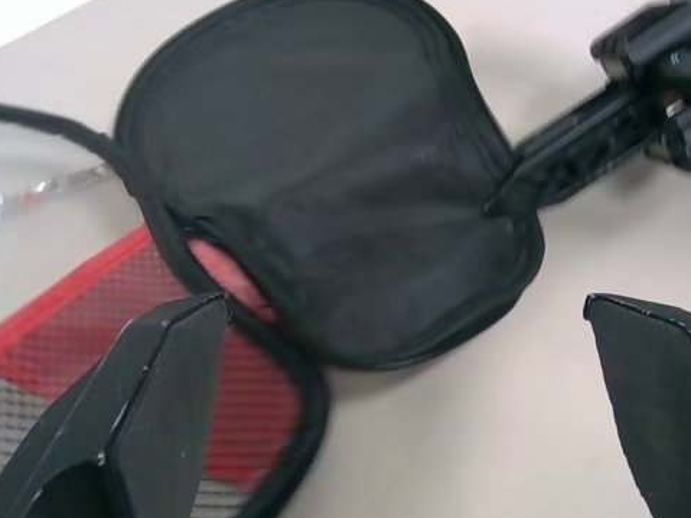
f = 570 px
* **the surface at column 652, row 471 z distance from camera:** 8.2 cm.
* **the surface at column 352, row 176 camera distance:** 26.9 cm.
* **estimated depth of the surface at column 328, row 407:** 21.6 cm.
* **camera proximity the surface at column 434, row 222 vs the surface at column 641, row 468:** The surface at column 641, row 468.
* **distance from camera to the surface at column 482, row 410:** 21.0 cm.
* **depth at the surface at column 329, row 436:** 20.9 cm.
